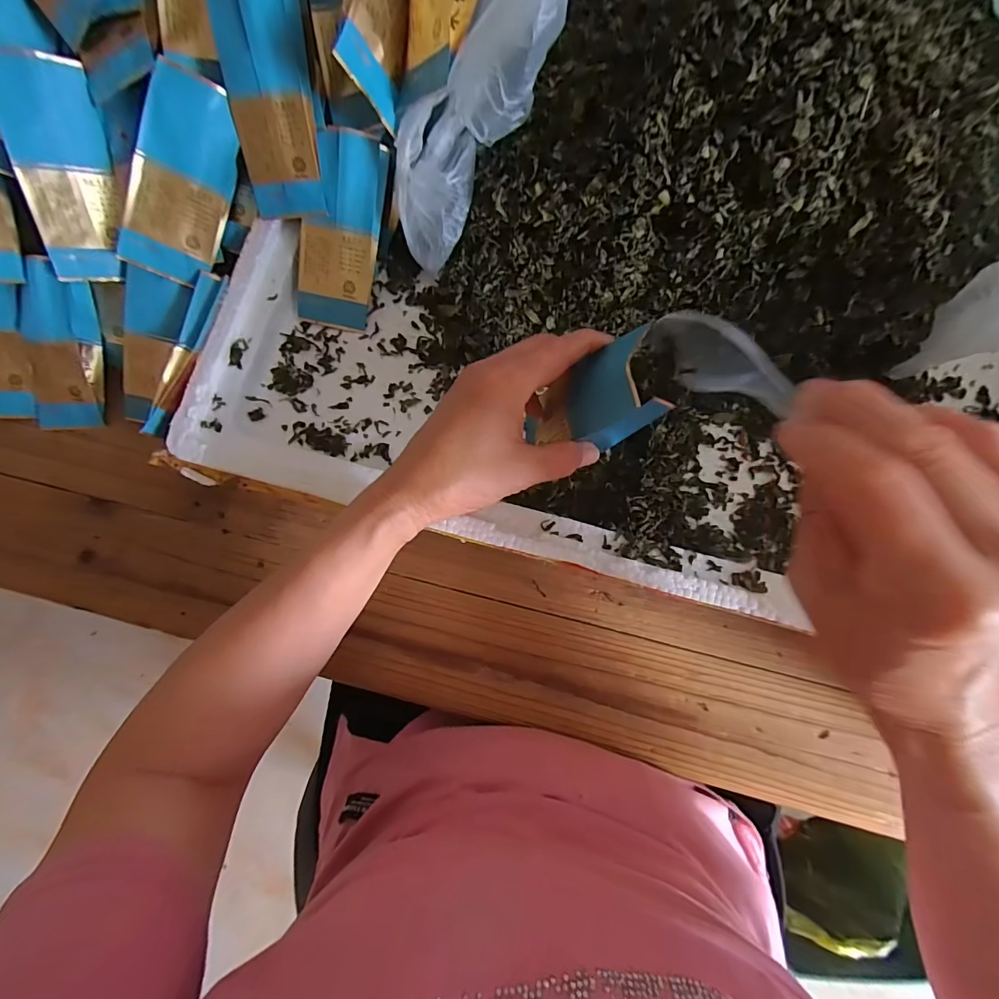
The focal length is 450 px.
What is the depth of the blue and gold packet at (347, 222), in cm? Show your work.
Opposite edges: (355, 130), (327, 324)
Actual size ≈ 14.6 cm
Size in the image = √((355 − 327)² + (324 − 130)²) = 196 px
Depth = focal length × actual size / size in the image = 450 × 14.6 / 196 = 33.5 cm
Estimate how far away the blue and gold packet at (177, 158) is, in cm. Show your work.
Opposite edges: (204, 77), (163, 276)
Actual size ≈ 14.4 cm
Size in the image = √((204 − 163)² + (276 − 77)²) = 203 px
Depth = focal length × actual size / size in the image = 450 × 14.4 / 203 = 31.9 cm
